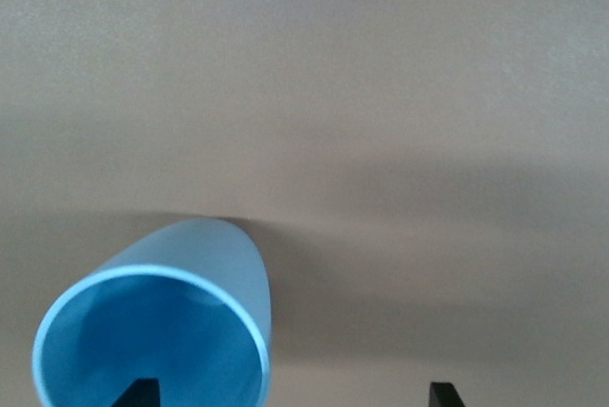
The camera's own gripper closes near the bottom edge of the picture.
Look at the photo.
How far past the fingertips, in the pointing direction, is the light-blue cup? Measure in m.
0.082 m

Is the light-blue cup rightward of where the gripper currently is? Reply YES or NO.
NO

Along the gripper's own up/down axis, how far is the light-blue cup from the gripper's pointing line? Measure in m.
up 0.004 m

